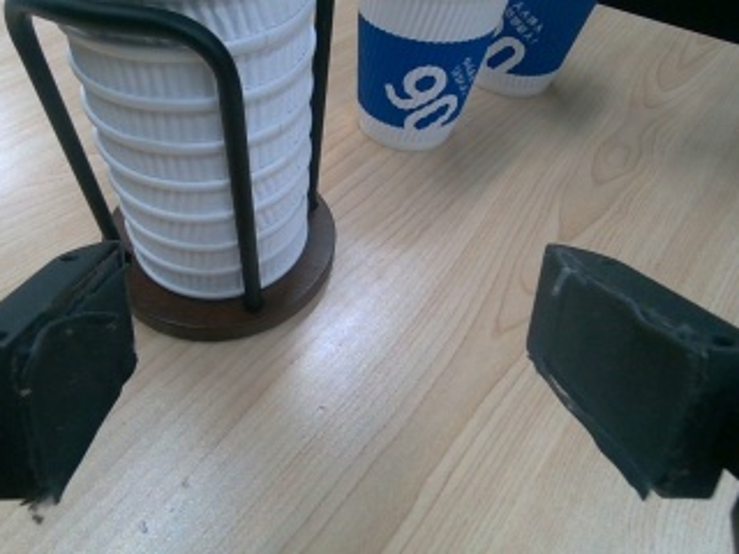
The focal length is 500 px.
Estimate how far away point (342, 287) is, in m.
0.231
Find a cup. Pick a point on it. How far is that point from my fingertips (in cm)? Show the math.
Where the fingertips would meet: at (345, 306), depth ≈ 11.2 cm
Cup: at (423, 38), depth ≈ 23.7 cm
Ahead = object depth − fingertip depth = 23.7 − 11.2 = 12.5 cm
Right of the fingertips ≈ 4.9 cm
Down from the fingertips ≈ -12.0 cm
Straight-line distance = √(ahead² + right² + down²) = √(12.5² + 4.9² + (-12.0)²) = 18.0 cm
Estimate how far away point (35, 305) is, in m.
0.075
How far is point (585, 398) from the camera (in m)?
0.087
